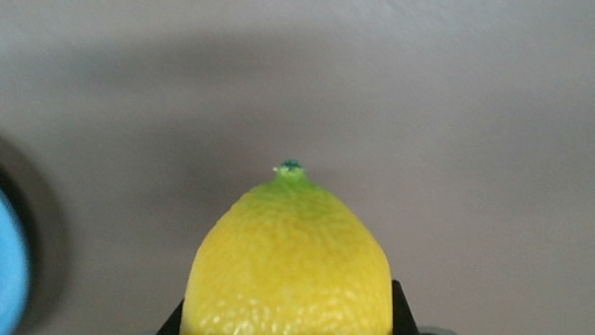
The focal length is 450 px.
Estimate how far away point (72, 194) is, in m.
0.319
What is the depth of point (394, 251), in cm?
33.2
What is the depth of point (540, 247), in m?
0.333
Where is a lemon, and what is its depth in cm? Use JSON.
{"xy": [285, 330], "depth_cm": 9.6}
